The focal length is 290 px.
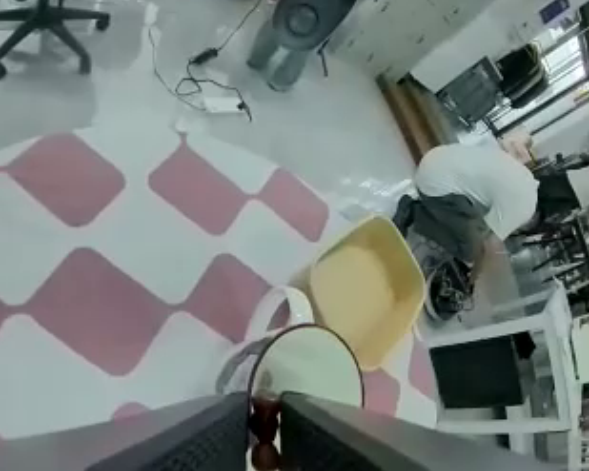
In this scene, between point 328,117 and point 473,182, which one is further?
point 328,117

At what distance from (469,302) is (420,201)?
35.97 inches

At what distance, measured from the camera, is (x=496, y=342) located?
4.107 ft

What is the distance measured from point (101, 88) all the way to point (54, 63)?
0.906 ft

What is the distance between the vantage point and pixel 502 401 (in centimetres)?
116.8

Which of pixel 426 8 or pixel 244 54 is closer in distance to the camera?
pixel 244 54

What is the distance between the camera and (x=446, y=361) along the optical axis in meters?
1.45

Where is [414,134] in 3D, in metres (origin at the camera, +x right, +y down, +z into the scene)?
(1.133, -0.944, 2.553)

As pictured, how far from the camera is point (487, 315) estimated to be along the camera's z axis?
1970 mm

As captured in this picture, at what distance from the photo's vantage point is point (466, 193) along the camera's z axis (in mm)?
1484

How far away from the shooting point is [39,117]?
33.09 inches

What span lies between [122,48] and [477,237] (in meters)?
2.15

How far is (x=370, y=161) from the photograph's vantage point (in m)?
2.06

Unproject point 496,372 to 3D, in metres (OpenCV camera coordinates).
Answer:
(1.033, 0.679, 1.226)

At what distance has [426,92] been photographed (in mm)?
3147

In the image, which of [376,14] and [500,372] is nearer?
[500,372]

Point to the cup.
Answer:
(324,367)

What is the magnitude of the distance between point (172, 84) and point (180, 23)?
23.71 inches
